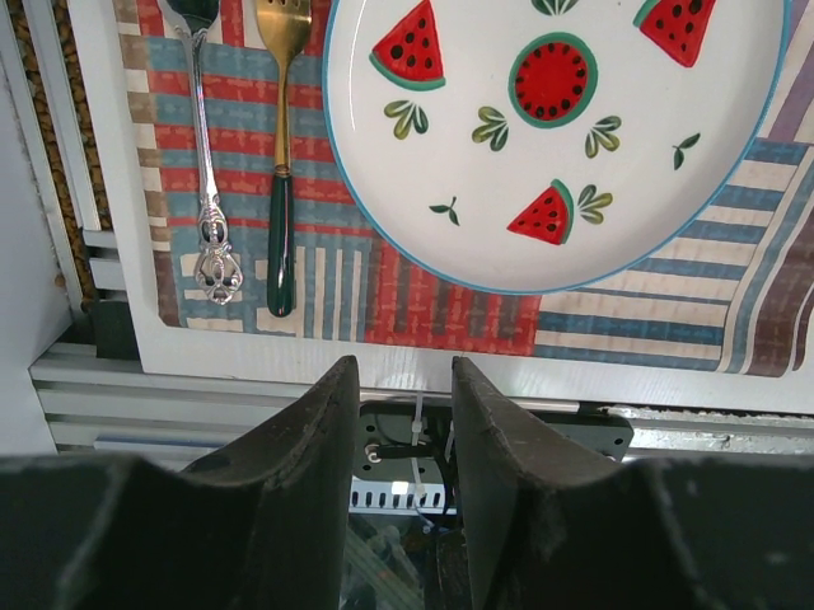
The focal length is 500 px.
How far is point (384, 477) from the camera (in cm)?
37.7
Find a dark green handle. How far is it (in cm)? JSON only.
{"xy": [281, 223], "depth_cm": 26.1}
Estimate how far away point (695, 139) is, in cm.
24.7
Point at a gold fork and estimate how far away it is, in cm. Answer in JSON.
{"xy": [286, 24], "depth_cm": 22.0}
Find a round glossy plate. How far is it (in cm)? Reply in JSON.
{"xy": [527, 142], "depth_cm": 24.7}
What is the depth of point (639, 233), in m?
0.267
